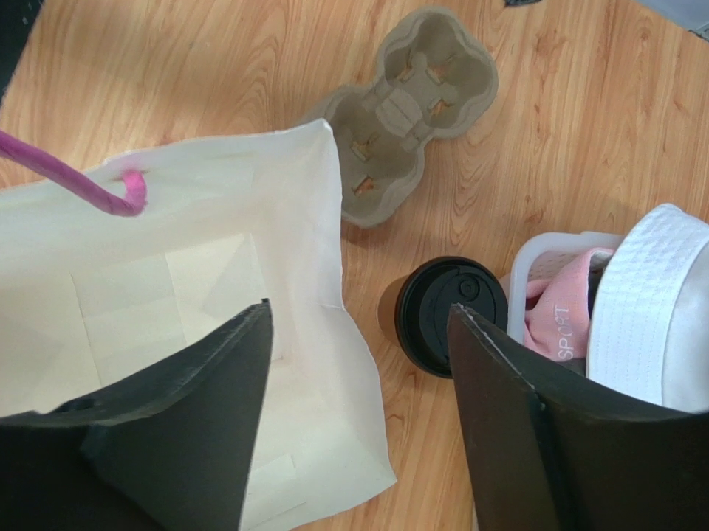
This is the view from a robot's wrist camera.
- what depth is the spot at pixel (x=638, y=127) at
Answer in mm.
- 527 mm
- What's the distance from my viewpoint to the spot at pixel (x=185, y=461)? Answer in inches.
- 3.0 in
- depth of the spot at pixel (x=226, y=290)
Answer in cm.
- 39.1 cm
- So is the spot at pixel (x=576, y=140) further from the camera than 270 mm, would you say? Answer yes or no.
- yes
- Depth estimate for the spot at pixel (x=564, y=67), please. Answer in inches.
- 19.8 in
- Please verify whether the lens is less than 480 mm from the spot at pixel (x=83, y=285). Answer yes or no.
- yes
